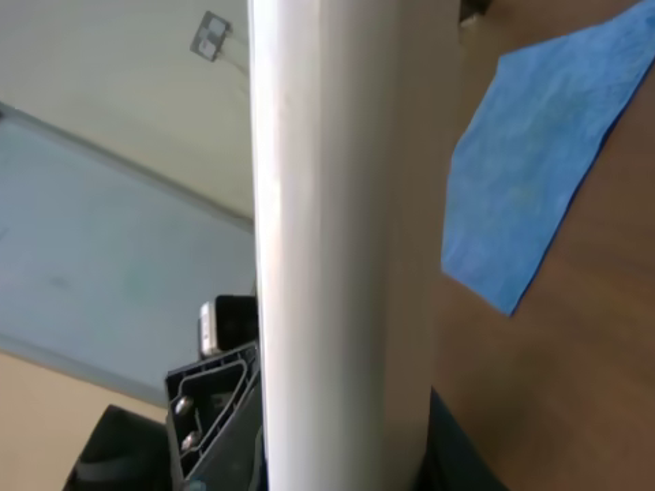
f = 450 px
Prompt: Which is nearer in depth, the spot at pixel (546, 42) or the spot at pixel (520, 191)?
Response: The spot at pixel (520, 191).

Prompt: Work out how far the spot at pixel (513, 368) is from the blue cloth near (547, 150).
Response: 226 millimetres.

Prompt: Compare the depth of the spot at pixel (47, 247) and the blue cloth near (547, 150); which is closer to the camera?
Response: The blue cloth near (547, 150).

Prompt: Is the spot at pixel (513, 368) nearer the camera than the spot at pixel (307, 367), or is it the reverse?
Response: The spot at pixel (307, 367).

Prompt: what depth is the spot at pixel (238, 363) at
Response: 234 millimetres.

